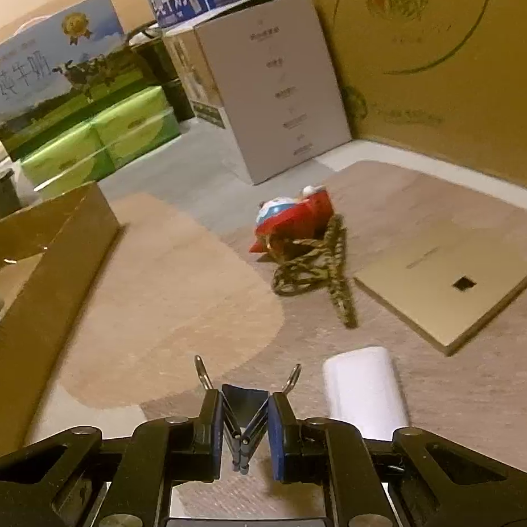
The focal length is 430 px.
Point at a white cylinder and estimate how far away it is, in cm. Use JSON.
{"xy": [366, 390], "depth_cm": 20.3}
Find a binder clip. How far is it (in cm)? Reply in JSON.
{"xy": [245, 410], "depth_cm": 12.2}
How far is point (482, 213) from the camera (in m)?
0.290
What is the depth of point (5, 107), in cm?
57.7
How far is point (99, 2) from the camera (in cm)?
55.7
